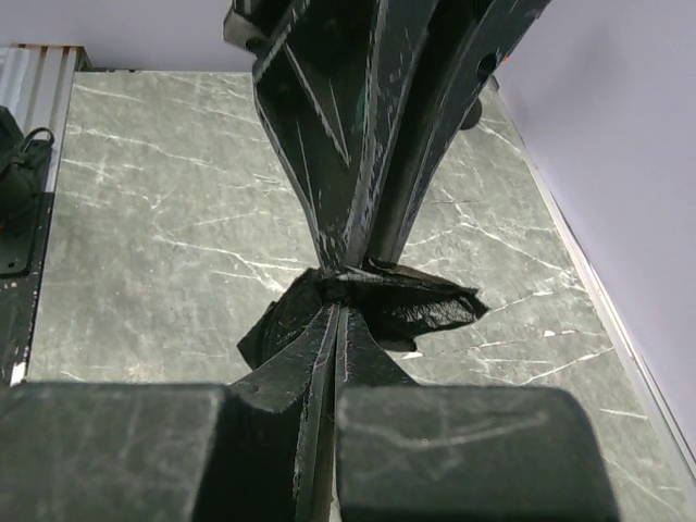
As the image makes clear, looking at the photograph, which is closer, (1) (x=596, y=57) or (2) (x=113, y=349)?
(2) (x=113, y=349)

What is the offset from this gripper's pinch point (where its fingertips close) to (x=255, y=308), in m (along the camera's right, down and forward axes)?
(-0.116, 0.041, 0.366)

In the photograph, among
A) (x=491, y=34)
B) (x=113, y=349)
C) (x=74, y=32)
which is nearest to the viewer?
(x=491, y=34)

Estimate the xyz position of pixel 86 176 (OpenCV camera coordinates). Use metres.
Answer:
(-0.358, -0.109, 0.562)

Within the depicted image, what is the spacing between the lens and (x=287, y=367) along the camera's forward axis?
8.8 centimetres

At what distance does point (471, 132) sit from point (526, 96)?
0.125 metres

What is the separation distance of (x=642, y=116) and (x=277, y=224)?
0.502 metres

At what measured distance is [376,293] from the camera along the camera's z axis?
0.141 m

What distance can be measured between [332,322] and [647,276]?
0.606 meters

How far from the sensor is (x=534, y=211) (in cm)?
67.5

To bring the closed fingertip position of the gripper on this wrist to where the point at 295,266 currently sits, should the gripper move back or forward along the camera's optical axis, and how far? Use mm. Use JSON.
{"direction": "forward", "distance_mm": 402}

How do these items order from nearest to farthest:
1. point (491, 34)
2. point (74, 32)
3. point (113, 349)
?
point (491, 34) < point (113, 349) < point (74, 32)

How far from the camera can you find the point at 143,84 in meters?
0.658

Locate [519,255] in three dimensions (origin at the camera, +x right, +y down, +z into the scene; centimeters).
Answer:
(24.0, -0.5, 62.7)

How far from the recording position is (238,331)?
0.498 m

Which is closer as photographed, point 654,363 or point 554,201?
point 654,363

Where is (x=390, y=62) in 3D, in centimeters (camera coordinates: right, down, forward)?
(1.0, -5.5, 12.0)

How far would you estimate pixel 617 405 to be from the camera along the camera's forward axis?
1.771ft

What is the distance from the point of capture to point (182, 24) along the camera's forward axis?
65.7 centimetres

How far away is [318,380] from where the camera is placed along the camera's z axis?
82 millimetres

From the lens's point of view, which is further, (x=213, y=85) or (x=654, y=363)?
(x=213, y=85)

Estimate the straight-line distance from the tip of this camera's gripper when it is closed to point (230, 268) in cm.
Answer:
41.4

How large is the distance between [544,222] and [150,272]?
57.0 centimetres

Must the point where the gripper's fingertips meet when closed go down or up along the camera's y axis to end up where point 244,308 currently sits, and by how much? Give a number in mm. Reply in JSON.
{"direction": "down", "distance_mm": 41}

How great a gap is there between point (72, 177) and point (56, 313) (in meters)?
0.193

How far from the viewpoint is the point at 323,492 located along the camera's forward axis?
0.076 meters

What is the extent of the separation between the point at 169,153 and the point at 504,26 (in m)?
0.569
